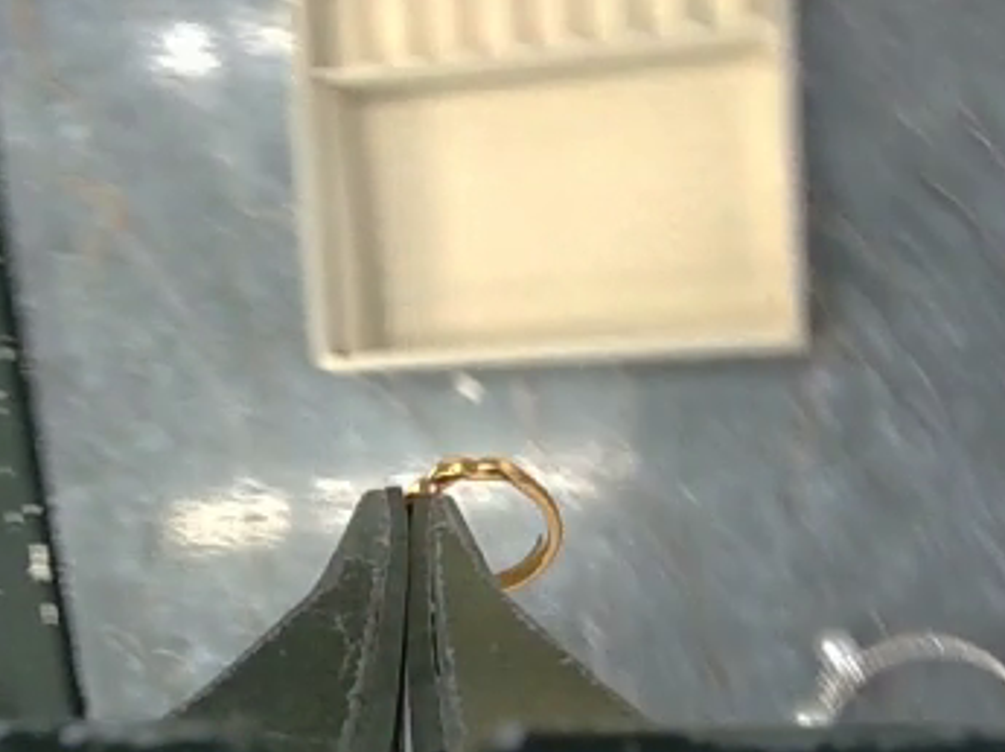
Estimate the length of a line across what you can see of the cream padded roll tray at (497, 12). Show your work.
Real span ≈ 13.4 cm
Opposite edges: (297, 21), (792, 0)
Apparent span = √((792 - 297)² + (21 - 0)²) = 495 px
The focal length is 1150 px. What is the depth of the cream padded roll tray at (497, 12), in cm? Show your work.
Distance = focal length · real span / apparent span = 1150 · 13.4 / 495 = 31.1 cm
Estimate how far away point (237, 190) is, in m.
0.359
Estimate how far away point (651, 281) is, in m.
0.323
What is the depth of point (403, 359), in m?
0.322
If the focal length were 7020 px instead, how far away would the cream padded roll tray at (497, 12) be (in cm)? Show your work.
Distance = focal length · real span / apparent span = 7020 · 13.4 / 495 = 190.0 cm
